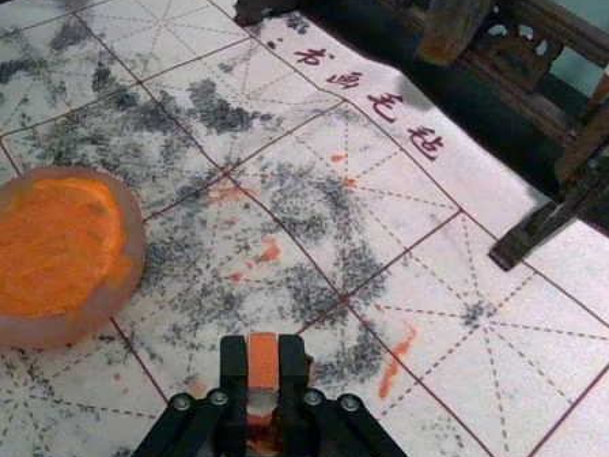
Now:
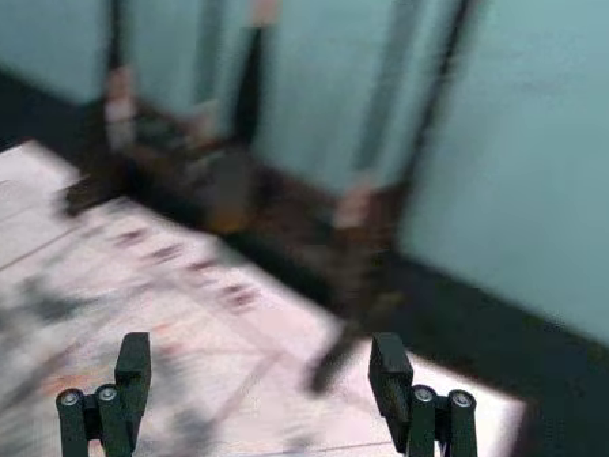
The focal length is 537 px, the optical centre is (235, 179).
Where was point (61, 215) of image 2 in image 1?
[236, 21]
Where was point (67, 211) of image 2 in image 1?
[241, 18]
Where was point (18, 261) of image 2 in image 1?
[191, 63]
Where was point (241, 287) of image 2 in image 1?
[431, 132]
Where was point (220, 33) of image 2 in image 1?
out of view
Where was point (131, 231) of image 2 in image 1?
[309, 50]
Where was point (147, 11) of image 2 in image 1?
out of view
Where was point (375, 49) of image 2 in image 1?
out of view
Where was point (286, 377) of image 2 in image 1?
[468, 239]
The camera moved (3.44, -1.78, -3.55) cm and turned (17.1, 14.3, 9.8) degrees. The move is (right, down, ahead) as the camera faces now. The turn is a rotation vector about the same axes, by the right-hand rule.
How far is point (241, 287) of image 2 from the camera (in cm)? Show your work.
Match in image 1: (431, 132)
Lens distortion: small
Corrected for the turn = (431, 132) rotated by (-17.1, -14.3, -9.8) degrees = (293, 272)
Parallax in x = 293 - 241 = 52 px
Pixels from centre = 293 - 235 = 58 px
Depth = (focal length * move right - pixels from centre * move ahead) / parallax = (537 * 3.44 - 58 * (-3.55)) / 52 = (1847.28 - (-205.9)) / 52 = 2053.18 / 52 = 39.5 cm
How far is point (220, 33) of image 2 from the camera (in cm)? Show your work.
Match in image 1: out of view, so can't triangulate
Estimated depth ≈ 48.3 cm
